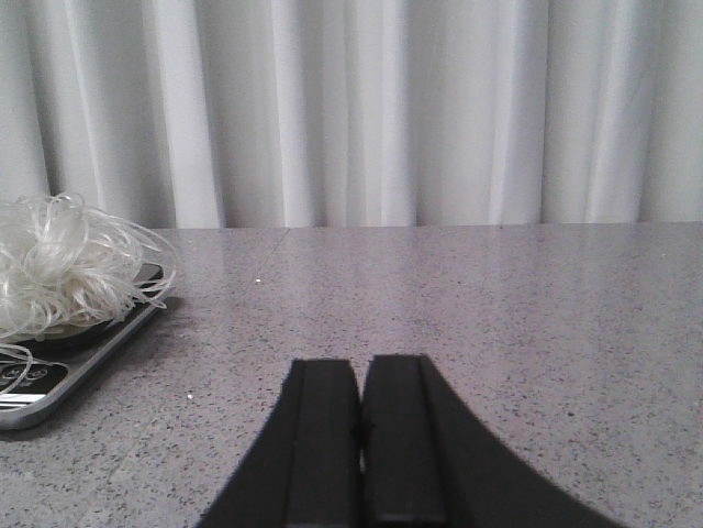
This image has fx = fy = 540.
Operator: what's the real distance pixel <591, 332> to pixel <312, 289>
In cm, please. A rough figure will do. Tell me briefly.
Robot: Close to 24 cm.
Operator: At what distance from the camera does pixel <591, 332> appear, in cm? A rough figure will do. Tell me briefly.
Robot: 40 cm or so.
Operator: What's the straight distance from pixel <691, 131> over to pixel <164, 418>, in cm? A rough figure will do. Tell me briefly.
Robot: I get 69 cm.
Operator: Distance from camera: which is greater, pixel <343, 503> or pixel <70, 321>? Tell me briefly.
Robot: Pixel <70, 321> is the farther one.
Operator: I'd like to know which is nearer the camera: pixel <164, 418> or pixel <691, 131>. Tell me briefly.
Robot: That's pixel <164, 418>.
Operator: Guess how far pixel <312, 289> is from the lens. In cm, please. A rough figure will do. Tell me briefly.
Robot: Approximately 50 cm.
